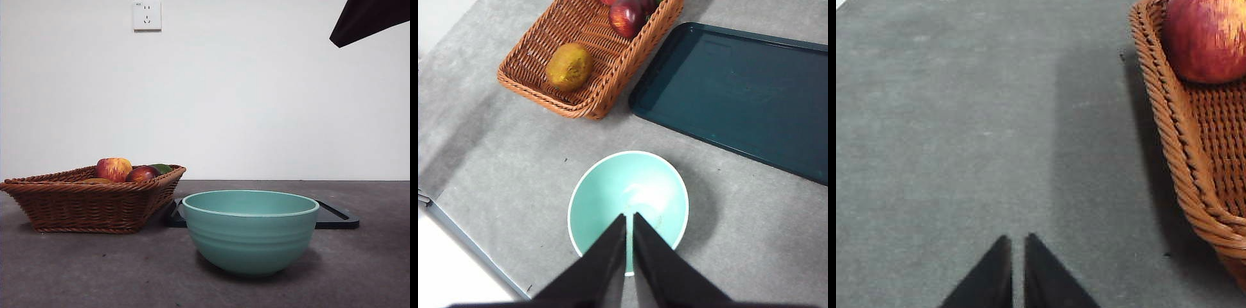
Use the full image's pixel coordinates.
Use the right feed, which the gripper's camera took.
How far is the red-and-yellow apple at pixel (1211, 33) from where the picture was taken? Depth: 14.0 inches.
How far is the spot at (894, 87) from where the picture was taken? Depth: 17.5 inches.
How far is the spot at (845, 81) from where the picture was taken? Depth: 18.1 inches.
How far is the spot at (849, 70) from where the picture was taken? Depth: 18.8 inches.
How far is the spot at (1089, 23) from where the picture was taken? Depth: 21.4 inches.
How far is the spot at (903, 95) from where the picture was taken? Depth: 17.0 inches.
